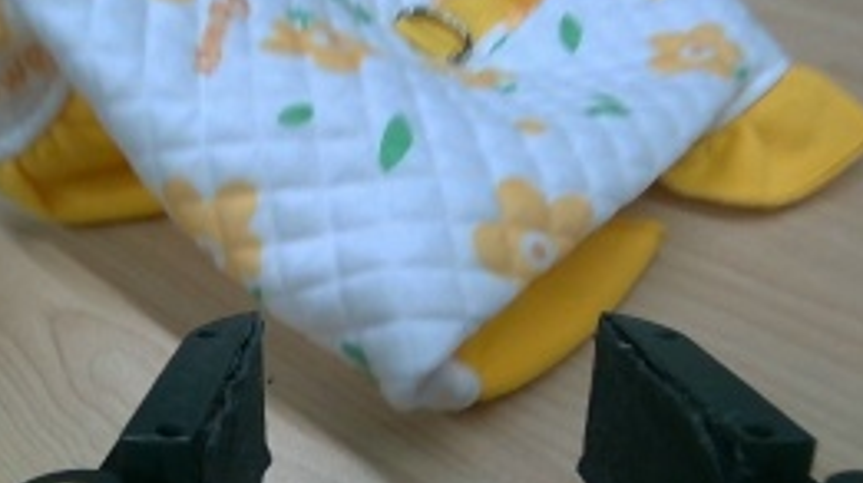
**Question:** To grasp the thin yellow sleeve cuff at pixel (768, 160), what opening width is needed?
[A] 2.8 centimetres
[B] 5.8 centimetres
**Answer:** [A]

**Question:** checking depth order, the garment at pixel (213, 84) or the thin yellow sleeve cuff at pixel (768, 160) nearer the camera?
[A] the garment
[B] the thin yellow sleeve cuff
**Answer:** [A]

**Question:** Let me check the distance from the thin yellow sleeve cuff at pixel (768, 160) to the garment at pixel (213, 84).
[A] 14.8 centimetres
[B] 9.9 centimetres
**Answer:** [A]

